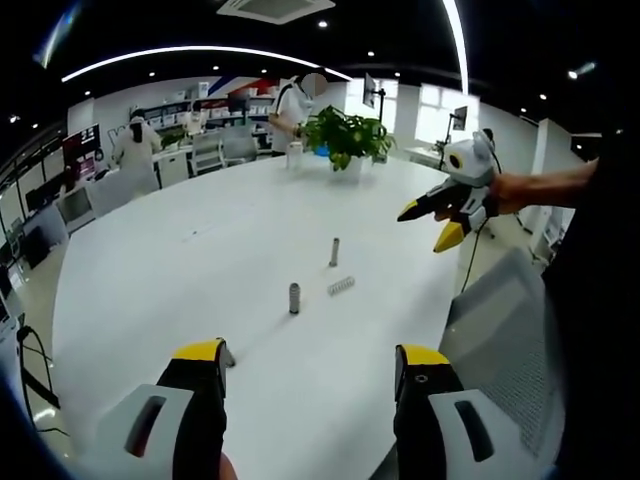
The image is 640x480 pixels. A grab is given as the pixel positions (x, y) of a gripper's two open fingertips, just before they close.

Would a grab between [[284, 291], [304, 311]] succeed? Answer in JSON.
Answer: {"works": true}

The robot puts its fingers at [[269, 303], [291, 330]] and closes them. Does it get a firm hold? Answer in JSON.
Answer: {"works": false, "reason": "misses"}

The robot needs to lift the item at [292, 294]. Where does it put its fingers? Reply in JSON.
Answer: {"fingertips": [[284, 306], [303, 294]]}

